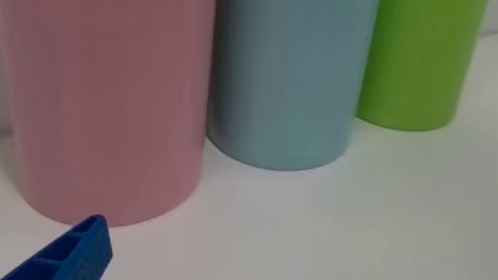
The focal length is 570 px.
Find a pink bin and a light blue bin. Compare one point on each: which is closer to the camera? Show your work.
Pink bin: at (107, 38), depth ≈ 37.5 cm
Light blue bin: at (296, 6), depth ≈ 46.6 cm
Comparison: 37.5 < 46.6
Closer: pink bin
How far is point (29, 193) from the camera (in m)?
0.433
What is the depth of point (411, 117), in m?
0.625
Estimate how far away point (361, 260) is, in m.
0.442
